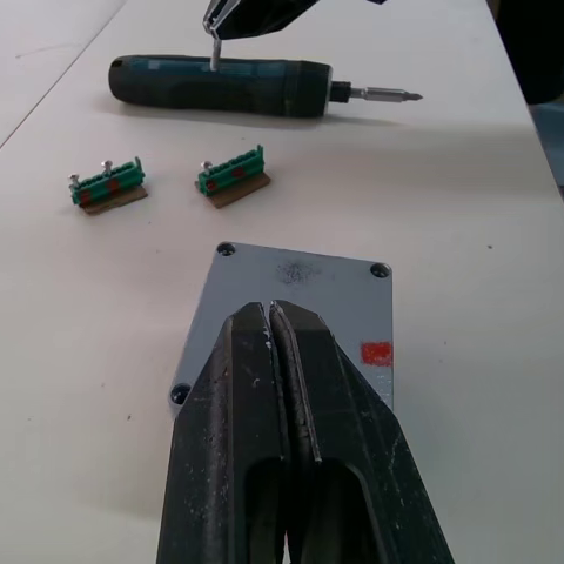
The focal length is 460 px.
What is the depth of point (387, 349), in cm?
15.2
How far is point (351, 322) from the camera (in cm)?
16.0
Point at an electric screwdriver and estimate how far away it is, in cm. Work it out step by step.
Position in the image: (294, 88)
Opposite edges: (108, 78), (420, 95)
Apparent size = sqrt((420 - 108)^2 + (95 - 78)^2) = 312 px
Real size ≈ 23.9 cm
Distance = focal length * real size / apparent size = 460 * 23.9 / 312 = 35.2 cm
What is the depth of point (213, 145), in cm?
33.3
